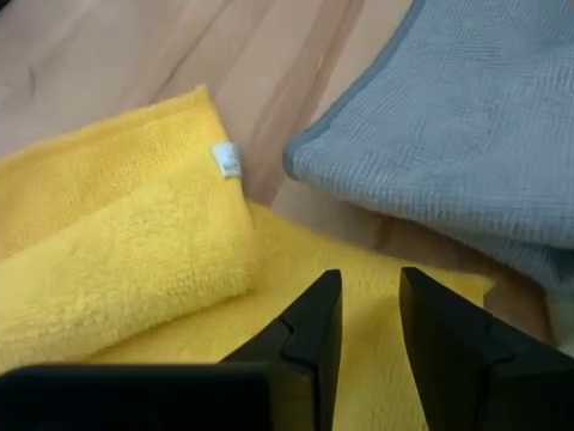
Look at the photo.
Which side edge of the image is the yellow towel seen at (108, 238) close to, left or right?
Left
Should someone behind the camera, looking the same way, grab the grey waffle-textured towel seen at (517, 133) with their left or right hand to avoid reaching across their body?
Right
